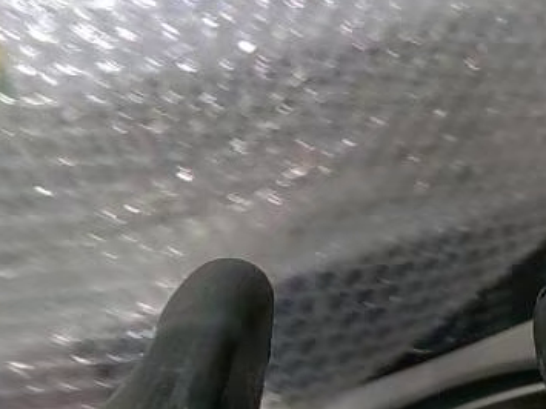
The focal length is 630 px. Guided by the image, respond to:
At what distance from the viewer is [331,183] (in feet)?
0.668

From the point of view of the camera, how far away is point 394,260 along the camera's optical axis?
0.223 meters

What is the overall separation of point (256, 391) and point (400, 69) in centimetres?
13.5

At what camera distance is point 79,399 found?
8.32 inches

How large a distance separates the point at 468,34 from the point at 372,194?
0.194 feet

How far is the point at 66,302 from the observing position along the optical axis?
202 mm

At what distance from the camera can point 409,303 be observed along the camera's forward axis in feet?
0.782

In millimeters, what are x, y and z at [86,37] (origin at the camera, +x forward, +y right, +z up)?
(173, -48, 43)

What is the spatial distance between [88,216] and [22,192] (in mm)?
19

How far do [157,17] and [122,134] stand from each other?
0.110ft

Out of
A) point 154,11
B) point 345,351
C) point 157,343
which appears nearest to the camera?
point 157,343

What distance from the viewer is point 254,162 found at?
195 mm

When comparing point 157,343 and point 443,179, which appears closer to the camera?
point 157,343

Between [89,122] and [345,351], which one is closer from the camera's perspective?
[89,122]

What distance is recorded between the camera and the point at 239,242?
0.206 metres

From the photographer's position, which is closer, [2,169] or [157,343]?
[157,343]

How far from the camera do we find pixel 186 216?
0.648ft

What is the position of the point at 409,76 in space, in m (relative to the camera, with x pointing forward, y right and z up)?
(0.192, 0.042, 0.040)

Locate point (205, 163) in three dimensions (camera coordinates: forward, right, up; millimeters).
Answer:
(191, -20, 12)

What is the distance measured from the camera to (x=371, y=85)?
7.56 inches

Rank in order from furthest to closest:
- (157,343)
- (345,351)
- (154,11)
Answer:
1. (345,351)
2. (154,11)
3. (157,343)

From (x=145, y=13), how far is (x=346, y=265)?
0.103 meters
